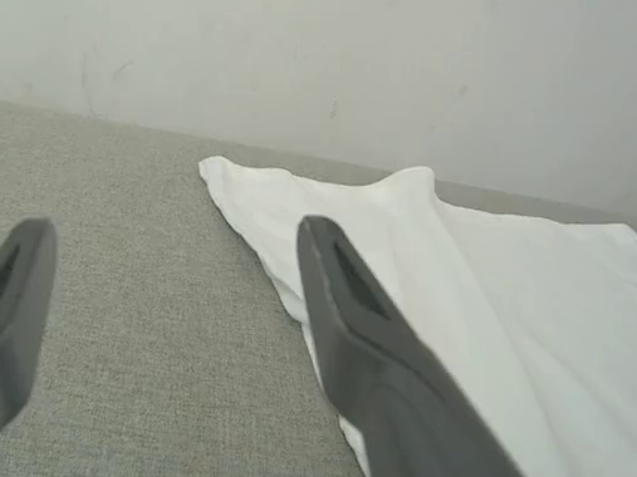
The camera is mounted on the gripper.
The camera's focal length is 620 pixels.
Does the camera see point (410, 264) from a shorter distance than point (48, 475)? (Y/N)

N

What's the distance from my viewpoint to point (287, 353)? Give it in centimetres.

It's roughly 29.3 centimetres from the lens.

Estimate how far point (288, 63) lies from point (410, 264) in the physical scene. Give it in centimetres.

Roughly 32.2 centimetres in a straight line.

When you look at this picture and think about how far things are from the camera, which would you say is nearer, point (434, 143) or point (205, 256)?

Point (205, 256) is in front.

